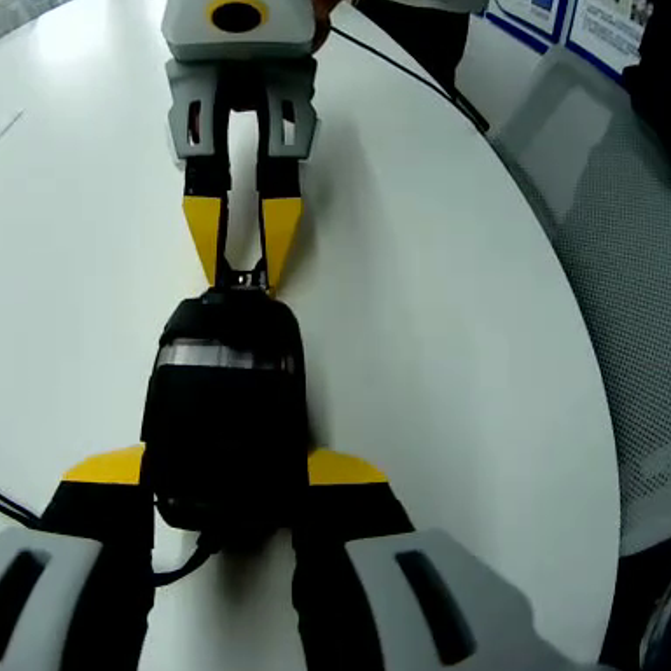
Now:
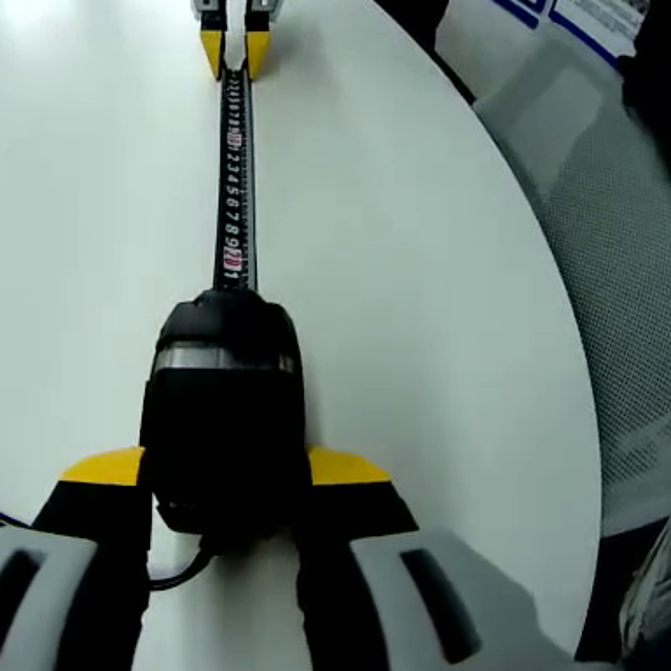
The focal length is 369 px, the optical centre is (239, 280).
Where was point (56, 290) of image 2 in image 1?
[81, 297]
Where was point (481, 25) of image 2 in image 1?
[499, 59]
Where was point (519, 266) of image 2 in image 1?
[532, 282]
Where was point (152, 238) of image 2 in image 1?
[175, 253]
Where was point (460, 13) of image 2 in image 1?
[478, 49]
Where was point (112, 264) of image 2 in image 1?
[136, 275]
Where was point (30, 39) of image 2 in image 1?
[64, 72]
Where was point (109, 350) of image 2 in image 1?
[127, 352]
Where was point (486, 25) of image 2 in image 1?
[505, 60]
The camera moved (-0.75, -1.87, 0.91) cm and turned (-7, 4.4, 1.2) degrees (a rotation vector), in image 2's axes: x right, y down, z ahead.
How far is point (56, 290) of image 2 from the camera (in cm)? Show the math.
Same point in image 1: (81, 297)
Lens distortion: too large to triangulate
Depth by eye: about 19.4 cm
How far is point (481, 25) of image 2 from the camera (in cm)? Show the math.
Same point in image 1: (499, 59)
Lens distortion: too large to triangulate
Depth by eye: about 141.4 cm
